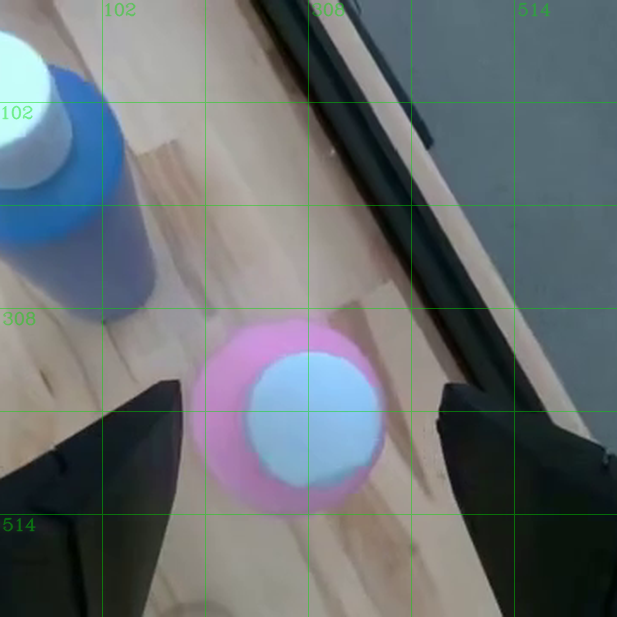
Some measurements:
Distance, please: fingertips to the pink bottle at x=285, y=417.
Roughly 0.6 centimeters.
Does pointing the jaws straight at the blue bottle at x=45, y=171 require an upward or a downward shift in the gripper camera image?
Go up.
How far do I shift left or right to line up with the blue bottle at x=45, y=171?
Approximately 6.1 centimeters to the left.
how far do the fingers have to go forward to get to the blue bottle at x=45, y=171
The blue bottle at x=45, y=171: 3.7 centimeters.
